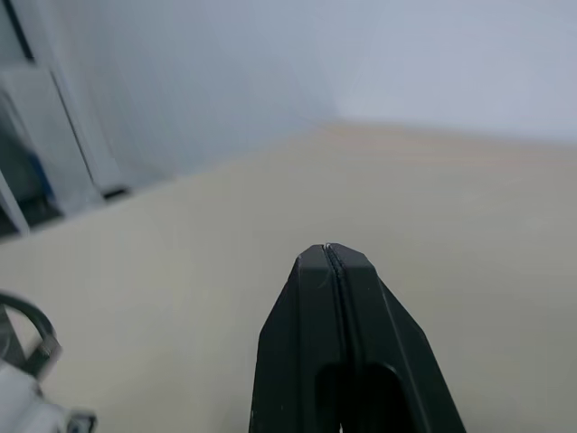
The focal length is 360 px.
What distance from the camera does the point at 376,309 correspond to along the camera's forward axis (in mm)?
66

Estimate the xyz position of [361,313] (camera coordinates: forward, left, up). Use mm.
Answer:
(65, -13, -17)

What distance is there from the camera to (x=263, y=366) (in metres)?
0.062

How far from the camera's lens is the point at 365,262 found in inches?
3.09

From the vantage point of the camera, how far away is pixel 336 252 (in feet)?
0.277

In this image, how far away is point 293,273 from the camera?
79 mm

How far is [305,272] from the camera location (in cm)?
7.5

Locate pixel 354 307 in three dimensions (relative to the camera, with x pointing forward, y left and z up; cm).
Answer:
(6.6, -1.2, -1.7)

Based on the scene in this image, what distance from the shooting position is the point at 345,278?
73mm

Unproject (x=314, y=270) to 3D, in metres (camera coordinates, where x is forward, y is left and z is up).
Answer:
(0.075, -0.006, -0.011)

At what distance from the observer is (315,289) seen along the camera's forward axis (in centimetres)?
7.0

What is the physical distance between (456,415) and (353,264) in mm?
32

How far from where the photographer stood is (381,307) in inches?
2.62
